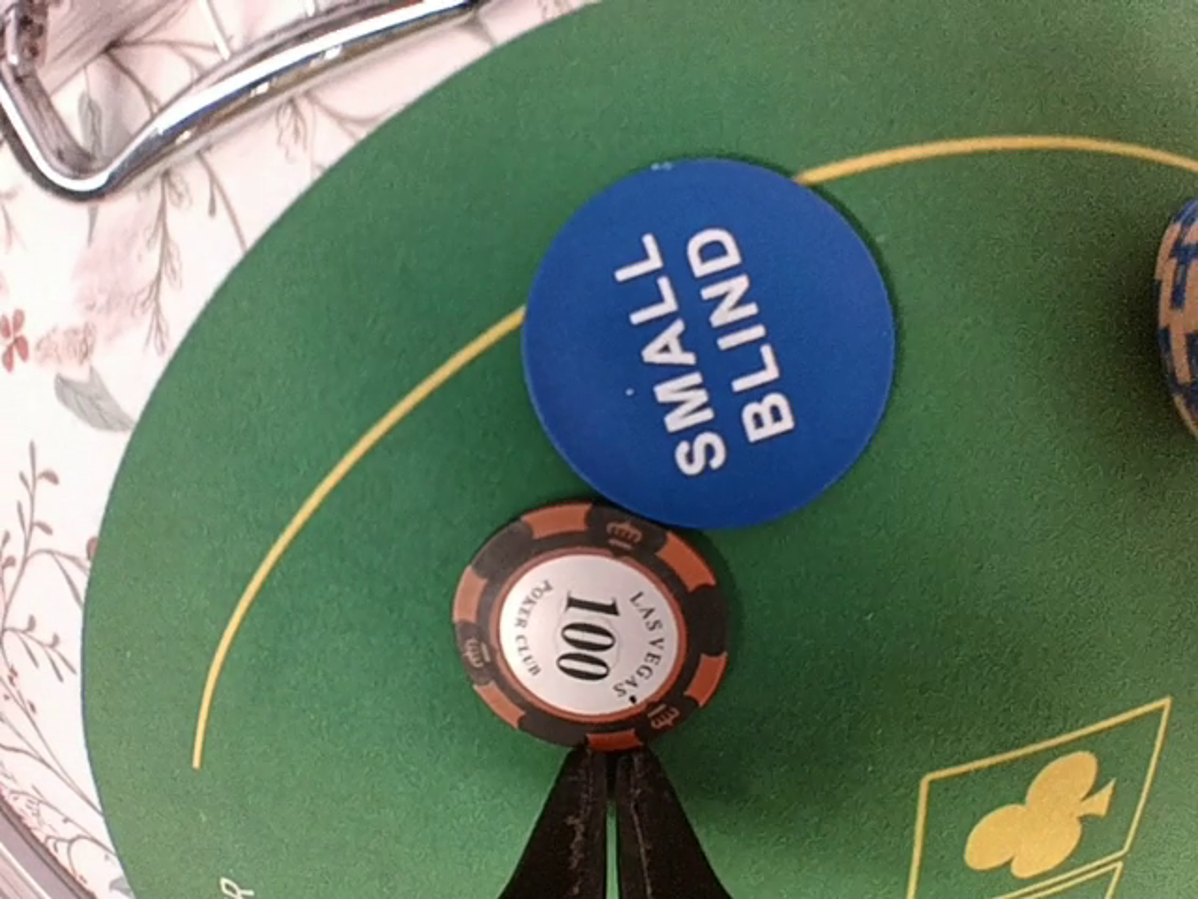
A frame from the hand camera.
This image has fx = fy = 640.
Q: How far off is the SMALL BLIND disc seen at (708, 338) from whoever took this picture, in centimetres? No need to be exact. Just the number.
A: 8
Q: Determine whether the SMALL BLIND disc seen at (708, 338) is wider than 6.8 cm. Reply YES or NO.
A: NO
